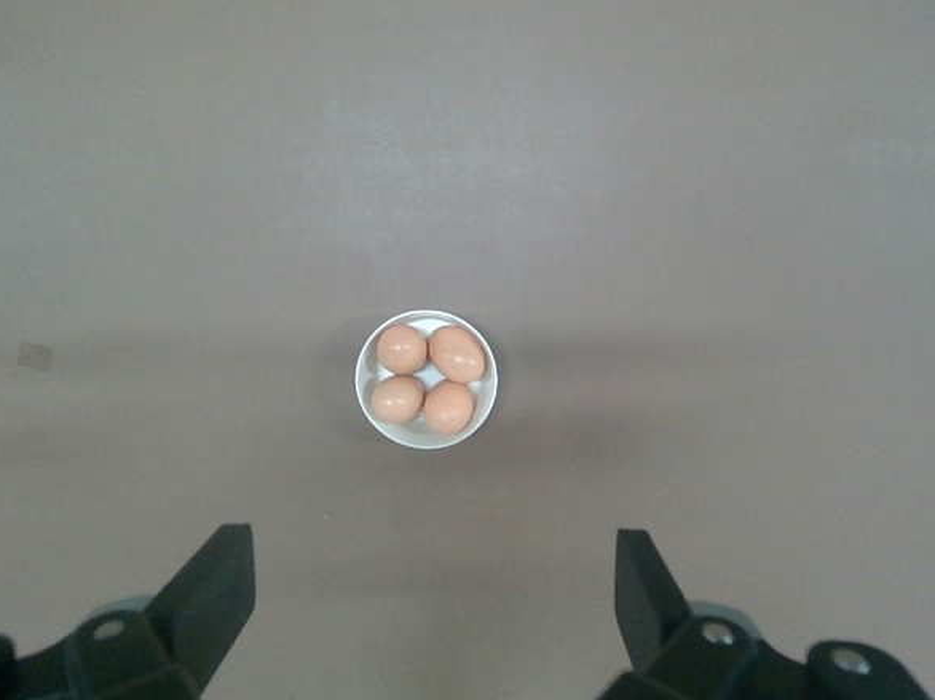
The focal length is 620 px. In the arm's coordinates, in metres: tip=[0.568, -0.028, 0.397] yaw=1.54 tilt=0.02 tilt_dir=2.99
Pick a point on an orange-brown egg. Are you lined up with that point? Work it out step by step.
Orange-brown egg: at (450, 401)
Going straight down, the gripper lands at: (463, 351)
Error right in the picture ≈ -0.011 m
Error up in the picture ≈ -0.042 m
Picture right, in the arm's axes = (cos(yaw), sin(yaw)) = (cos(1.54), sin(1.54)) = (0.031, 1.000)
Picture up, in the arm's axes = (-sin(yaw), cos(yaw)) = (-1.000, 0.031)
Move = error right × picture right + error up × picture up = -0.011 × (0.031, 1.000) + (-0.042) × (-1.000, 0.031) = (0.042, -0.012) m
Goal = tip + move = (0.568, -0.028) + (0.042, -0.012) = (0.610, -0.040) m
Distance to move = √(0.042² + (-0.012)²) = 0.044 m
Lined up (within 0.02 m)? 0.044 ≥ 0.02, so no
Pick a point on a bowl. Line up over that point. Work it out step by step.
Bowl: at (415, 436)
Going straight down, the gripper lands at: (463, 351)
Error right in the picture ≈ -0.042 m
Error up in the picture ≈ -0.073 m
Picture right, in the arm's axes = (cos(yaw), sin(yaw)) = (cos(1.54), sin(1.54)) = (0.031, 1.000)
Picture up, in the arm's axes = (-sin(yaw), cos(yaw)) = (-1.000, 0.031)
Move = error right × picture right + error up × picture up = -0.042 × (0.031, 1.000) + (-0.073) × (-1.000, 0.031) = (0.072, -0.044) m
Goal = tip + move = (0.568, -0.028) + (0.072, -0.044) = (0.640, -0.072) m
Distance to move = √(0.072² + (-0.044)²) = 0.084 m
Lined up before moving (within 0.02 m)? 0.084 ≥ 0.02, so no
